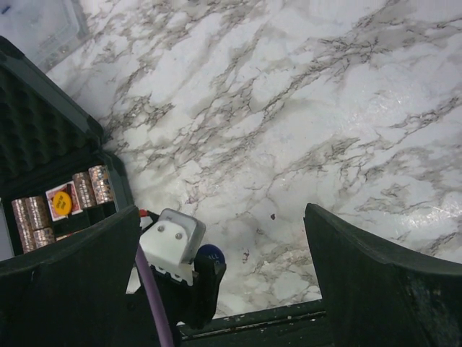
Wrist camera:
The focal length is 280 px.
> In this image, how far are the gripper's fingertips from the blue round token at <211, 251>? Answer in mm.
280 mm
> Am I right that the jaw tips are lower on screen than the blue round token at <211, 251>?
no
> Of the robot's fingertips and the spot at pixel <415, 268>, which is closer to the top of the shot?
the robot's fingertips
